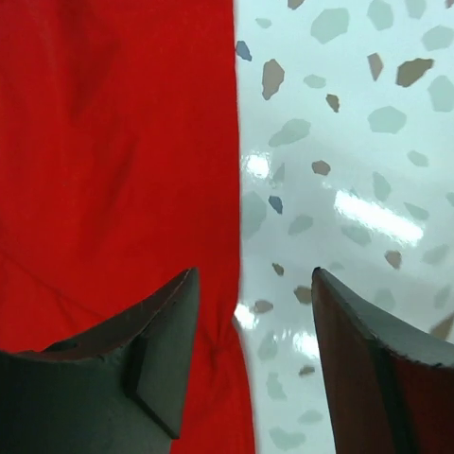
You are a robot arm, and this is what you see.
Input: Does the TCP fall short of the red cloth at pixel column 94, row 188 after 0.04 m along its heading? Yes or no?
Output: Yes.
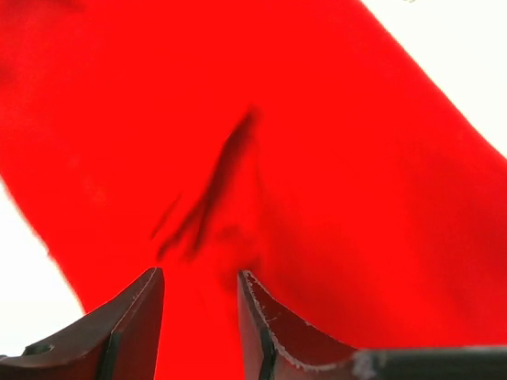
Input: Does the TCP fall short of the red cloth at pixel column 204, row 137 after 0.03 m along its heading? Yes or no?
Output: Yes.
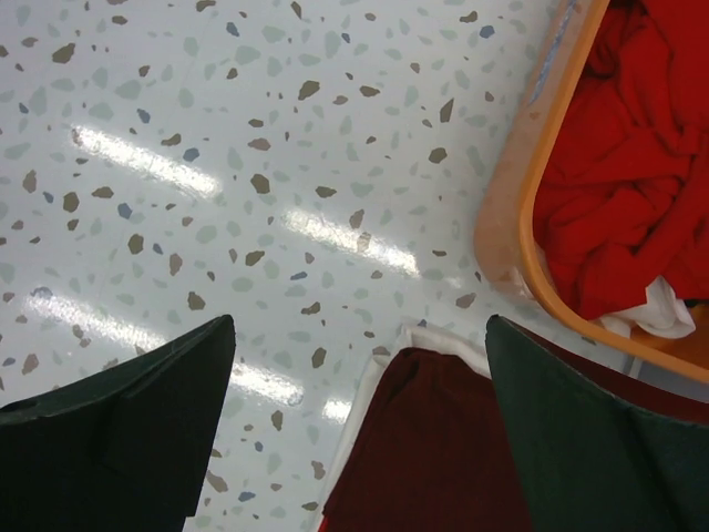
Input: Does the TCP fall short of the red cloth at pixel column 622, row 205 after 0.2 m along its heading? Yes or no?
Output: No.
